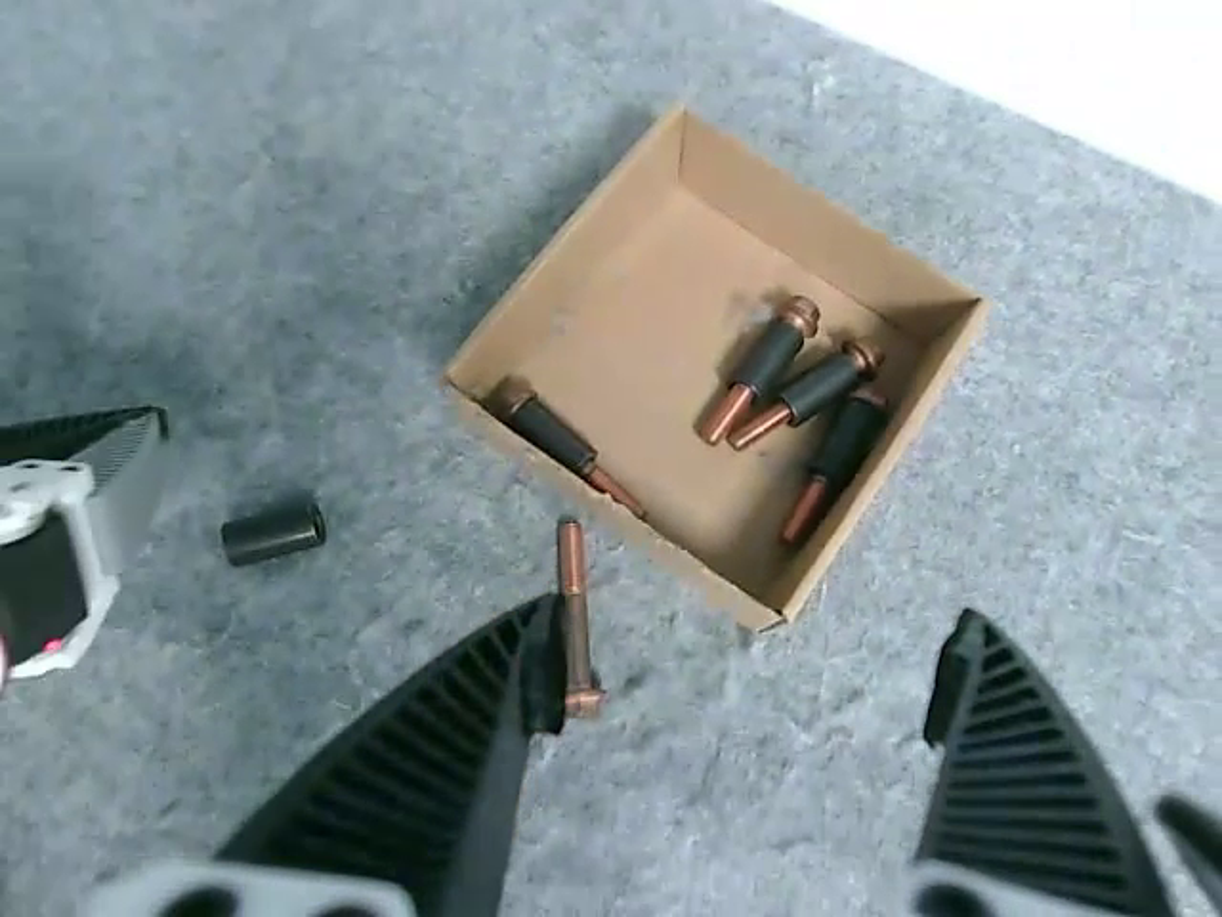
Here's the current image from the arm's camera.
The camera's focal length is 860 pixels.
### Looking at the loose sleeve, how wide is it? Use meters.
0.019

